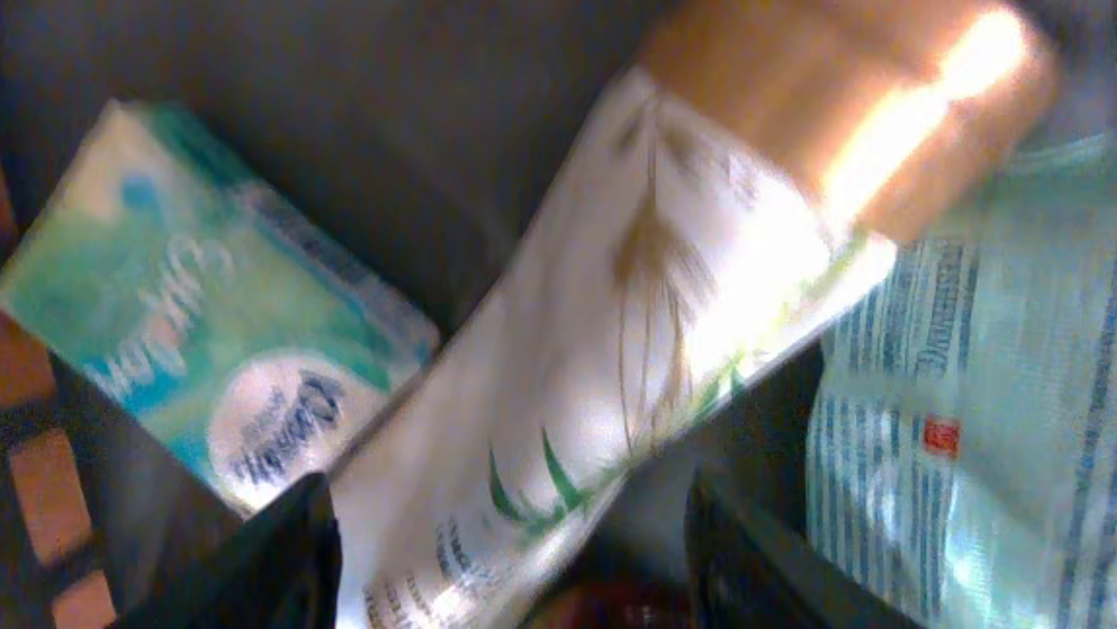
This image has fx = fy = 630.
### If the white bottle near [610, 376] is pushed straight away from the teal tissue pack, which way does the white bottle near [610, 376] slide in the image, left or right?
right

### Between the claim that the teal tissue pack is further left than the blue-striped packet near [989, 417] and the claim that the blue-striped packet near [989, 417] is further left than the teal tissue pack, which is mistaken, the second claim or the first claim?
the second claim

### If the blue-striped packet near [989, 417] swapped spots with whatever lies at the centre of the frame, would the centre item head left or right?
right

